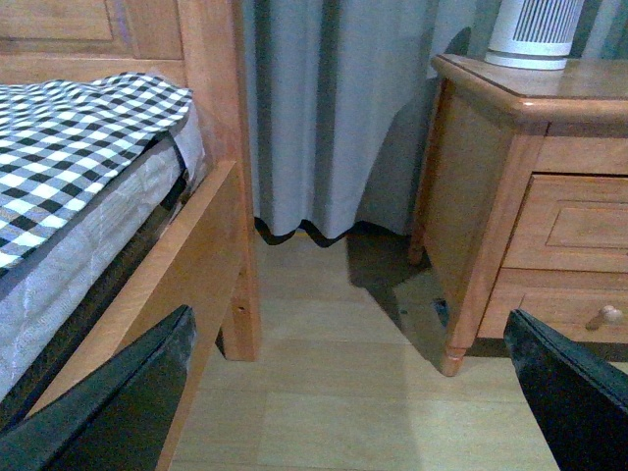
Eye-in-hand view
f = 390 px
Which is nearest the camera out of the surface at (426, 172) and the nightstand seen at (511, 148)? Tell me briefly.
The nightstand seen at (511, 148) sits closer.

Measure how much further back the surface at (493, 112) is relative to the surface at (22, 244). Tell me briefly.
30.2 centimeters, approximately.

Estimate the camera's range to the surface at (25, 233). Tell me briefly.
Close to 20.6 centimeters.

